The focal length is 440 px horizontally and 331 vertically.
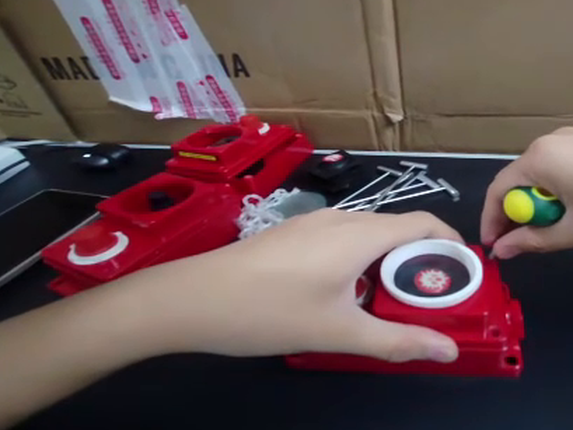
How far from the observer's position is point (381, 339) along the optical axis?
0.216 m

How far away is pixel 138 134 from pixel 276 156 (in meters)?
0.209

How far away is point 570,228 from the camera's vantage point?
0.193 meters

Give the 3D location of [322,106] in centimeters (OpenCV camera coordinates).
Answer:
(3.4, -14.6, 44.1)

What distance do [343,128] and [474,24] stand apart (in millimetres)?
194

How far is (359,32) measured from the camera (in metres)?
0.364

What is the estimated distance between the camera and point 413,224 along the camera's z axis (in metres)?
0.233

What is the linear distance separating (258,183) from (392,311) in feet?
0.725

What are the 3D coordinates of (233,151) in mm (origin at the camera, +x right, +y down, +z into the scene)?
(-45, -75, 410)

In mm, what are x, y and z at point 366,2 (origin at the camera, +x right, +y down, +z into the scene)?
(63, -242, 339)

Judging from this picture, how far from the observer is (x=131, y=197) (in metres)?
0.362

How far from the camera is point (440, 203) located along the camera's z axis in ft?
1.247

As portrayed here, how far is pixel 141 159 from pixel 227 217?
0.804 ft

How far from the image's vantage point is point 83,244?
1.108 ft

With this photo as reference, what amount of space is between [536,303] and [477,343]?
69 mm

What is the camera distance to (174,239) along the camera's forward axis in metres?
0.347

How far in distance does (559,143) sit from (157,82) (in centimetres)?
42.8

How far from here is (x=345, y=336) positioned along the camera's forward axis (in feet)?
0.703
